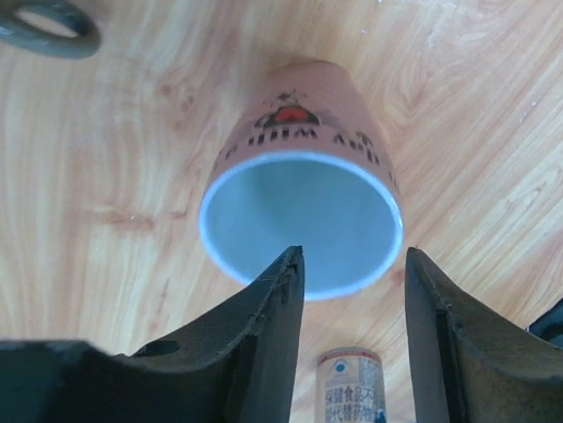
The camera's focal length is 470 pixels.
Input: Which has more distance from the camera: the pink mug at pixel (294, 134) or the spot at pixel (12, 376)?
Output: the pink mug at pixel (294, 134)
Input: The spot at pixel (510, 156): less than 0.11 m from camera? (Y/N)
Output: N
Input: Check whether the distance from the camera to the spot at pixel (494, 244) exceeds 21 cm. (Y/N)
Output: Y
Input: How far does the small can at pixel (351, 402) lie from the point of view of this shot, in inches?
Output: 12.9 in
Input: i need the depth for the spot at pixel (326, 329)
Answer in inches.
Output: 13.6 in
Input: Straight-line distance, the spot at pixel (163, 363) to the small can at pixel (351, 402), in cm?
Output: 29.1 cm
